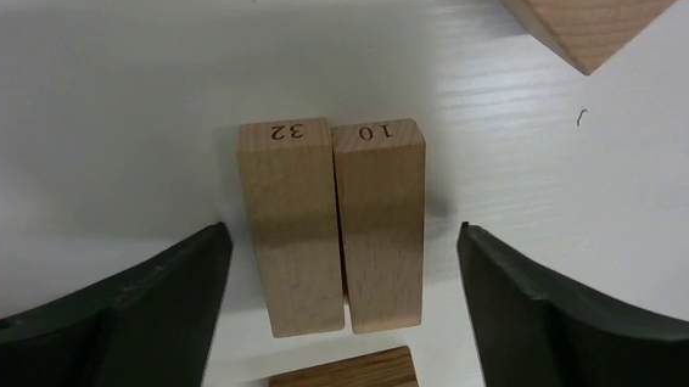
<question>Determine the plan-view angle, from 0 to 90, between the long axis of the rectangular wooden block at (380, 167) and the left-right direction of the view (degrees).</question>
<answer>86 degrees.</answer>
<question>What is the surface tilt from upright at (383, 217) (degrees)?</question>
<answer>89 degrees.</answer>
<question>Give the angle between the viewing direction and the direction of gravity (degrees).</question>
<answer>36 degrees.</answer>
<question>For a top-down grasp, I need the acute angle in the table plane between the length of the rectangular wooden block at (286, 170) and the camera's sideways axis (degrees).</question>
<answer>87 degrees.</answer>
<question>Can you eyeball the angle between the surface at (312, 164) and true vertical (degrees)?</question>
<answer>85 degrees.</answer>
